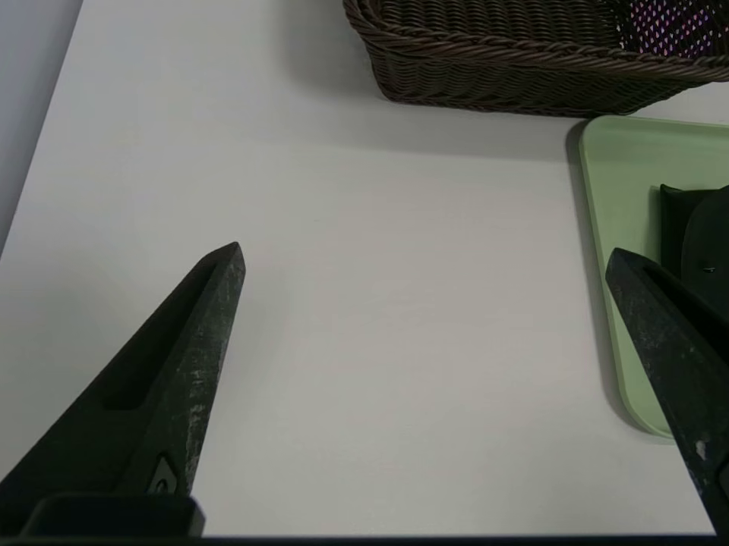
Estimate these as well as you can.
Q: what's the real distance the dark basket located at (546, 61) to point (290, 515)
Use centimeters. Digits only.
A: 32.8
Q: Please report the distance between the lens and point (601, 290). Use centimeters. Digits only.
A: 36.3
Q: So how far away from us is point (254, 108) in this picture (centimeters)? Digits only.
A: 40.0
